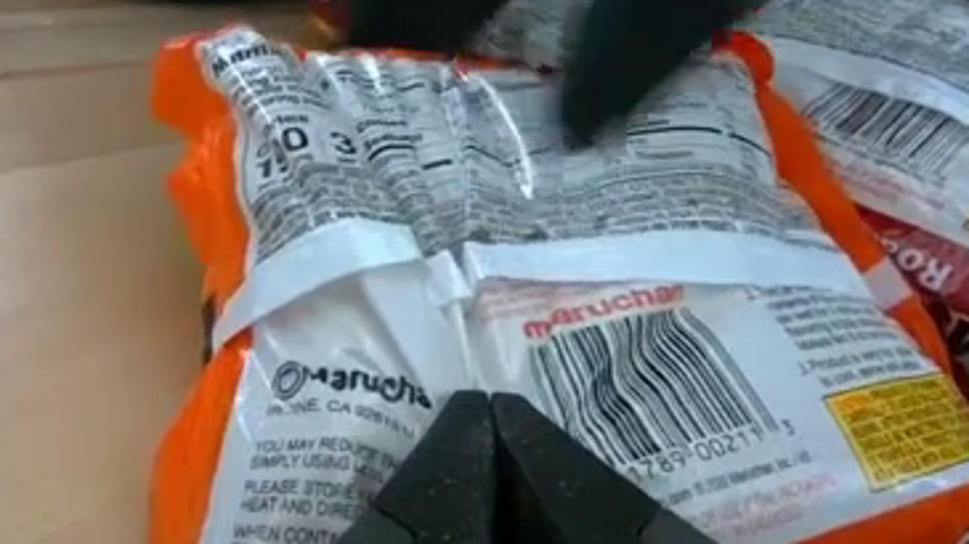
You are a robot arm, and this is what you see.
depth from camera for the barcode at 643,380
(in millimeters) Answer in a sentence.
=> The barcode at 643,380 sits 132 millimeters from the camera.
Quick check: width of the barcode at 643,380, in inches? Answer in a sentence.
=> The real-world width of the barcode at 643,380 is close to 0.8 inches.
